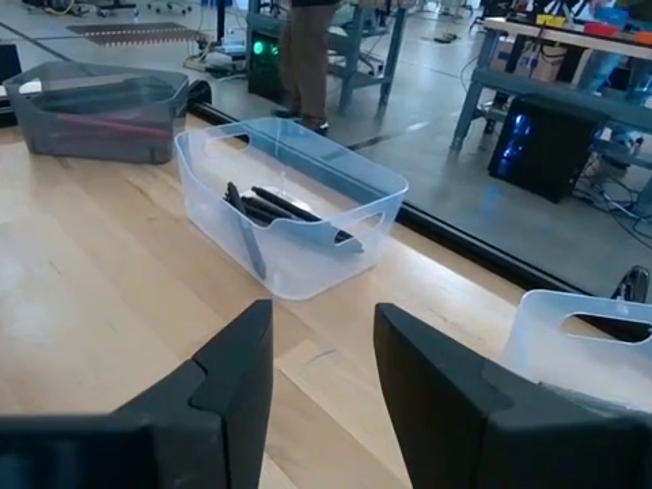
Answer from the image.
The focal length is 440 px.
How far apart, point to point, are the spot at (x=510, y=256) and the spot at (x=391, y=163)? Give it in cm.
253.1 cm

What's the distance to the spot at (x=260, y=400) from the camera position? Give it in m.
0.080 m

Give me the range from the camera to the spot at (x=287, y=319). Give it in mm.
344 mm

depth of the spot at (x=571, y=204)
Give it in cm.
275.3 cm

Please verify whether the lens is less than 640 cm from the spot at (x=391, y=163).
Yes

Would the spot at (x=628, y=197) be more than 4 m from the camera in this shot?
No

